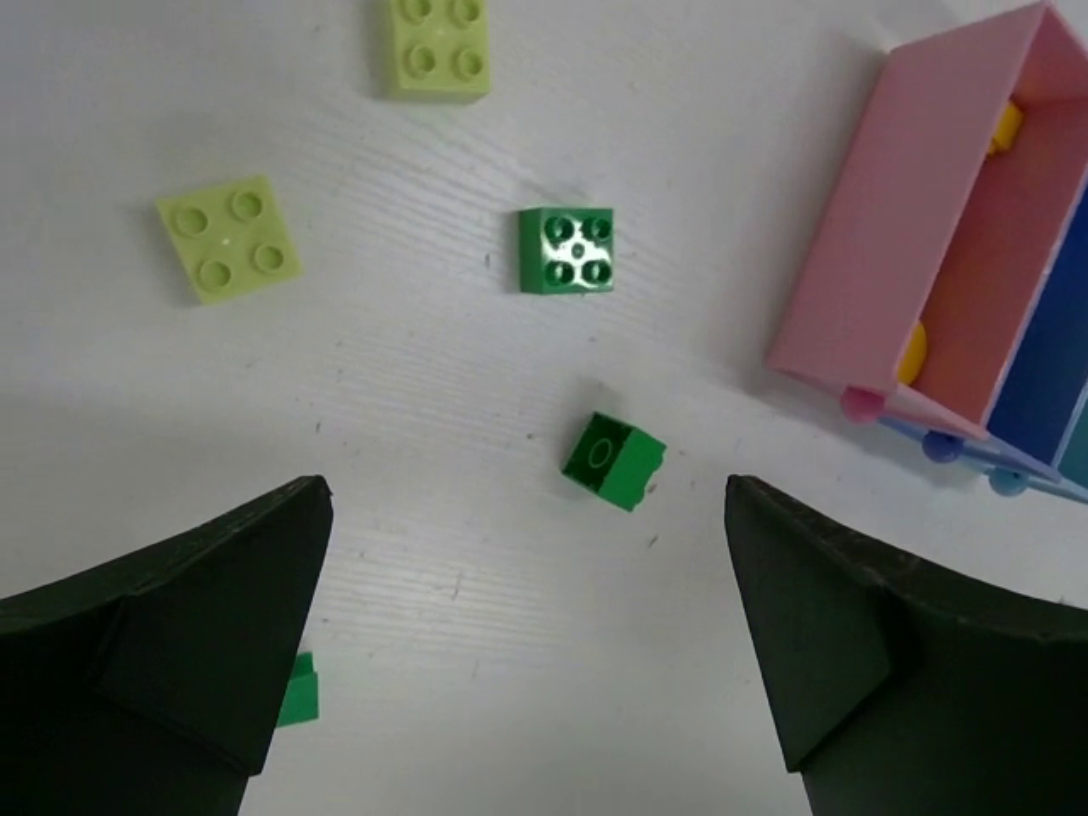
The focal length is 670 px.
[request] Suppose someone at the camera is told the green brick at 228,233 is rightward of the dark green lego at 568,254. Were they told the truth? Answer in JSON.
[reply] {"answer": "no"}
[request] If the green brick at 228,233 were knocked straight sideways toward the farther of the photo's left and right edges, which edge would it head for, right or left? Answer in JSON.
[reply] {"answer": "right"}
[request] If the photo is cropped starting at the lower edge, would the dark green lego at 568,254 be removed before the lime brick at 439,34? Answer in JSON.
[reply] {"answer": "yes"}
